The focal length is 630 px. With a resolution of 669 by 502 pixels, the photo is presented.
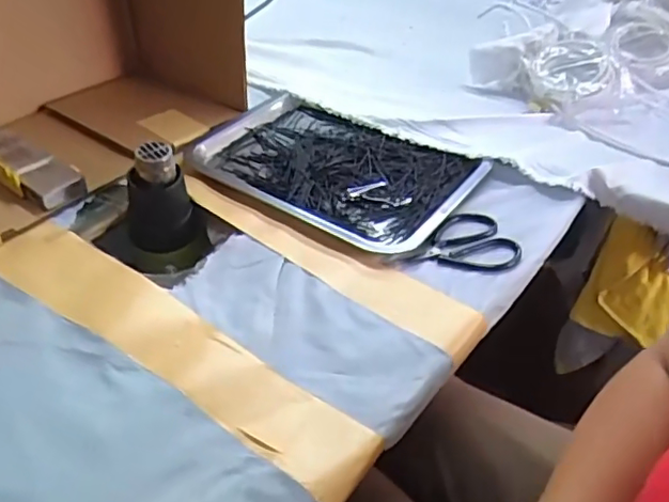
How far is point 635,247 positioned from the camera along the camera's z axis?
77.1 centimetres

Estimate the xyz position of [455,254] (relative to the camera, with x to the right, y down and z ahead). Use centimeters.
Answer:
(11.8, 0.4, 61.0)

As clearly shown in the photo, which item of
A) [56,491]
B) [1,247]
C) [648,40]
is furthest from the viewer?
[648,40]

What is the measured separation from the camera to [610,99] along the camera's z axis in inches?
30.37

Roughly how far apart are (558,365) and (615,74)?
16.01 inches

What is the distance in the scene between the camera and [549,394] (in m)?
0.975

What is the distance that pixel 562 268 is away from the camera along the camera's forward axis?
2.799ft

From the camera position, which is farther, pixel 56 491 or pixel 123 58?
pixel 123 58

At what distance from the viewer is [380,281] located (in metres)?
0.578

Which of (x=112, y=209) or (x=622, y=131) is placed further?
(x=622, y=131)

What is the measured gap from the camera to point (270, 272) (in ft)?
1.899

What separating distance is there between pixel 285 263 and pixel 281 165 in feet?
0.496

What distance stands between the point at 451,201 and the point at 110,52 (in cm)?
54.0

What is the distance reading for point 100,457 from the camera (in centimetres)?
44.0

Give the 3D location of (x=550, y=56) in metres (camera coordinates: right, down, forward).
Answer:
(0.271, -0.244, 0.790)

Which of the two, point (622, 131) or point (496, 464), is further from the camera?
point (622, 131)

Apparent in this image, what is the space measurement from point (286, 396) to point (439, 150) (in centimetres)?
37.9

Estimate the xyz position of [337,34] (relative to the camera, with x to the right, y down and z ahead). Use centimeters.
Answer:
(0.7, -56.3, 163.4)

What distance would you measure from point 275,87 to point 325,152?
0.609 feet

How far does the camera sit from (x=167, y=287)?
1.841 feet

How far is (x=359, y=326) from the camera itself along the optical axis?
53.1 centimetres

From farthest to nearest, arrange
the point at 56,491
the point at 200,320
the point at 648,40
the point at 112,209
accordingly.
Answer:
the point at 648,40 > the point at 112,209 > the point at 200,320 > the point at 56,491

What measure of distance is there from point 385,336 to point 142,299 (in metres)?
0.213
